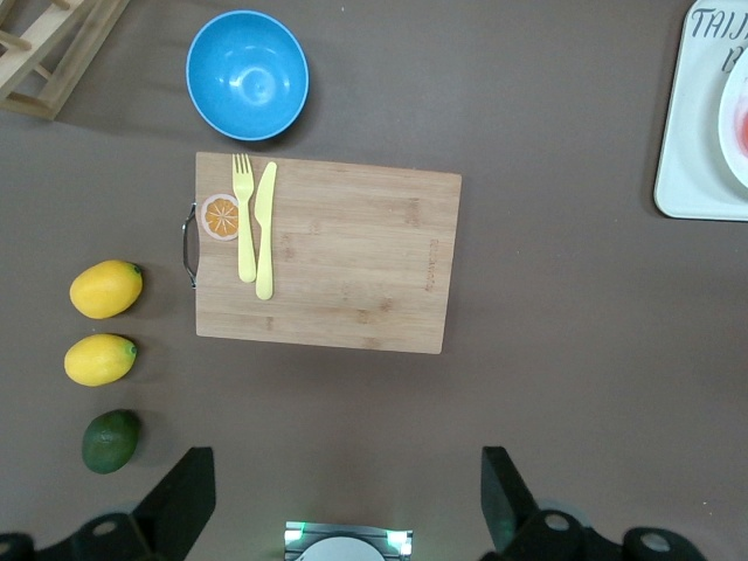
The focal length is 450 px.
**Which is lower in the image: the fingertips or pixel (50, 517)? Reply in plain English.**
In the image, pixel (50, 517) appears lower than the fingertips.

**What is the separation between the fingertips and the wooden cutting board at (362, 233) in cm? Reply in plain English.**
43.3 centimeters from the fingertips.

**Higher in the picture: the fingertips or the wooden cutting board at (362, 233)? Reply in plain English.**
The wooden cutting board at (362, 233) is higher in the picture.

